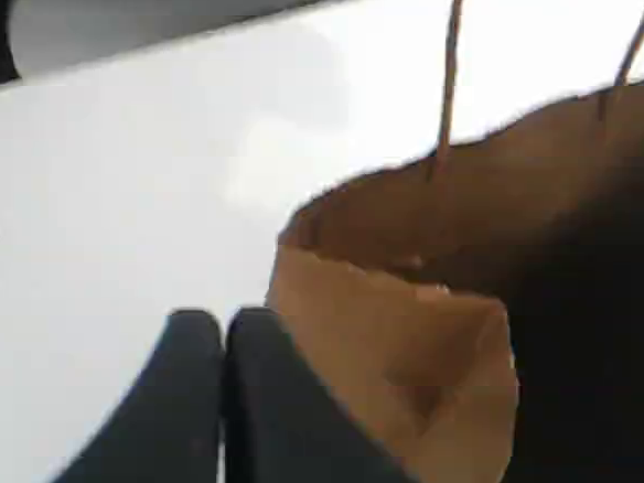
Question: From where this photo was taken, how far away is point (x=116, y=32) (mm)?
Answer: 1409 mm

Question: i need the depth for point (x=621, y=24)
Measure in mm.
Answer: 770 mm

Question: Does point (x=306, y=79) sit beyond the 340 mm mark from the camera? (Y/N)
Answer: Y

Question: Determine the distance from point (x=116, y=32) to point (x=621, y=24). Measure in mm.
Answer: 838 mm

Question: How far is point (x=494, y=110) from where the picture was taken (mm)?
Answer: 707 mm

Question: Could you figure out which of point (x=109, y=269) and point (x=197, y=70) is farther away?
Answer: point (x=197, y=70)

